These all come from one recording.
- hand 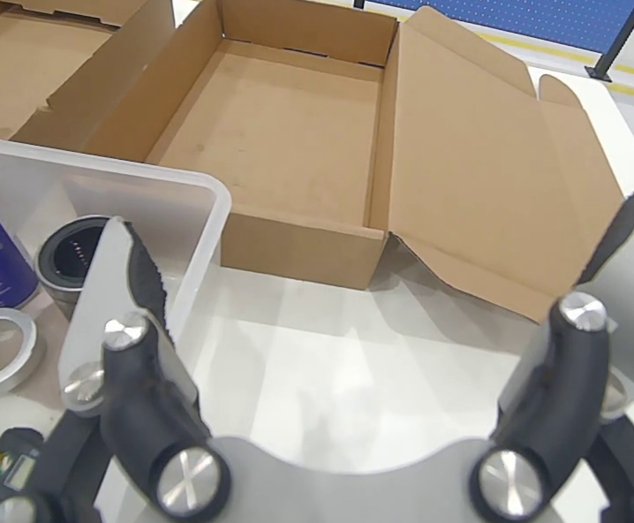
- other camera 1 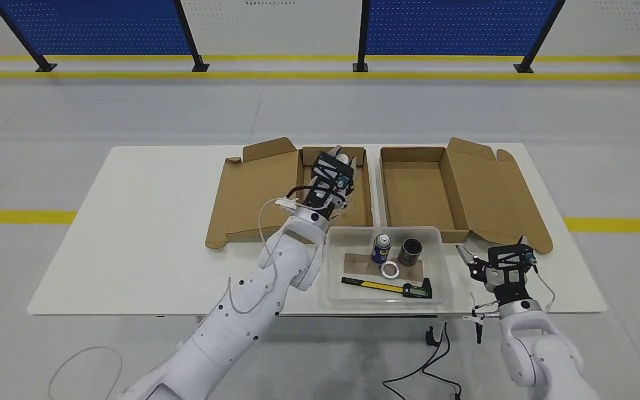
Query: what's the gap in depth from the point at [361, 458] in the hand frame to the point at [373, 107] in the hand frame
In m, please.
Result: It's 0.183 m farther away.
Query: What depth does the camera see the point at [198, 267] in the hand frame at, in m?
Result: The point at [198, 267] in the hand frame sits about 0.210 m away.
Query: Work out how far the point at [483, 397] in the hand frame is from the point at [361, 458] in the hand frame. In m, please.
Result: Around 0.091 m.
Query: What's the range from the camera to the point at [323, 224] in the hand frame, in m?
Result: About 0.267 m.
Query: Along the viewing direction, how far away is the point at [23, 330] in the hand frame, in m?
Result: It's roughly 0.268 m from the lens.
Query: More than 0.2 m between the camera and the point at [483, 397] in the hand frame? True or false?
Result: true
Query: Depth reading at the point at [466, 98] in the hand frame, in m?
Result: Estimated at 0.401 m.
